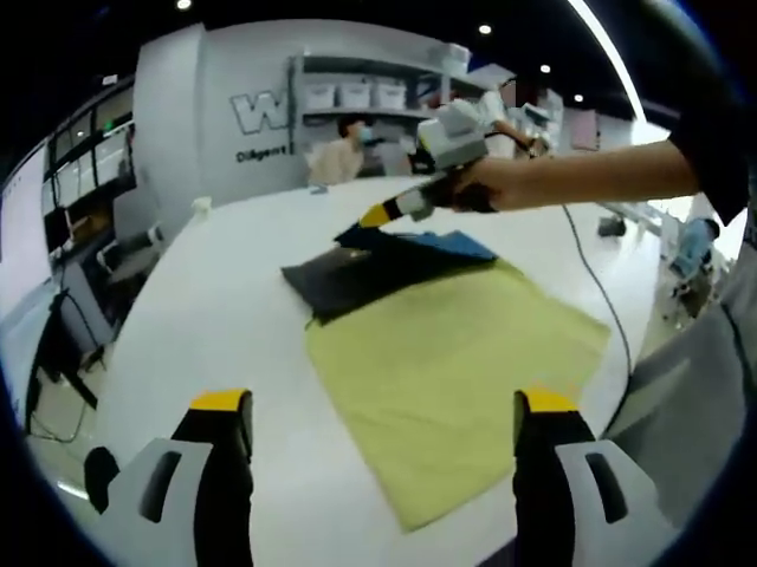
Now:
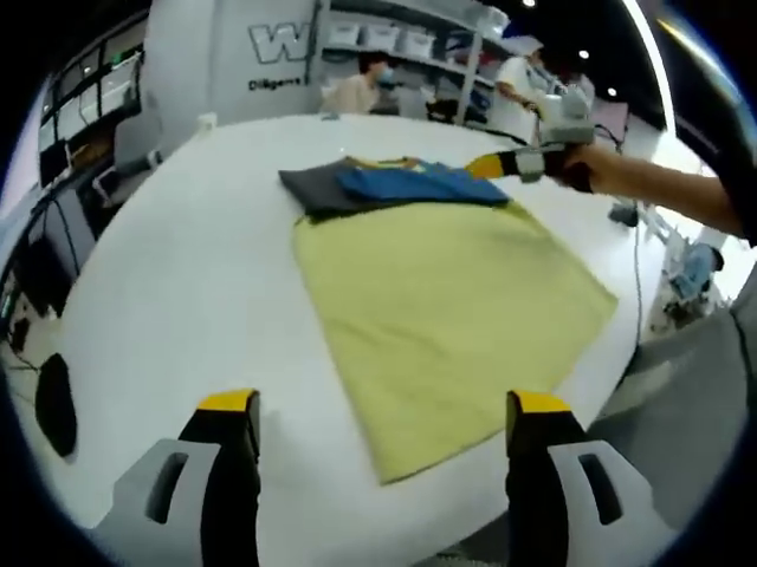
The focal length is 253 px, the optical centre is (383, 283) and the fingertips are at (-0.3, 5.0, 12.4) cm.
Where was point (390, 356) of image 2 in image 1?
[404, 436]
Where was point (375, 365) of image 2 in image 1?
[392, 445]
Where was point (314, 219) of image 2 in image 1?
[322, 319]
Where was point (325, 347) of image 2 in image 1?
[350, 436]
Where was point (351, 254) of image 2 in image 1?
[360, 352]
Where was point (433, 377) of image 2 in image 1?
[442, 447]
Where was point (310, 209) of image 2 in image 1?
[317, 310]
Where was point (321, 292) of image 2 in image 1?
[338, 390]
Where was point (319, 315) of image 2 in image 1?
[339, 411]
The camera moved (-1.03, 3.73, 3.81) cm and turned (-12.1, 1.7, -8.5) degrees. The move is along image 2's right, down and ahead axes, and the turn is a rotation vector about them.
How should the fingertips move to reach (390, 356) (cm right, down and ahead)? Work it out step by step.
Same point in image 1: (404, 436)
Lens distortion: too large to triangulate
Depth by eye ≈ 16.6 cm
Right of the camera = (x − centre x) × depth / focal length = (390 − 383) × 16.6 / 253 = 0.5 cm
Down from the camera = (y − centre y) × depth / focal length = (356 − 283) × 16.6 / 253 = 4.8 cm
Offset = (right, down, depth) − fingertips = (0.5, 4.8, 16.6) − (-0.3, 5.0, 12.4) = (0.8, -0.2, 4.2) cm
Between the fingers? no
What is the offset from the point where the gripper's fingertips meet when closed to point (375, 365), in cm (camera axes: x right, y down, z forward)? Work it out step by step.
Same point in image 1: (392, 445)
Lens distortion: too large to triangulate
Depth by eye ≈ 16.0 cm
Right of the camera ≈ -0.5 cm
Down from the camera ≈ 5.4 cm
Offset = (right, down, depth) − fingertips = (-0.5, 5.4, 16.0) − (-0.3, 5.0, 12.4) = (-0.2, 0.4, 3.6) cm
Between the fingers? no
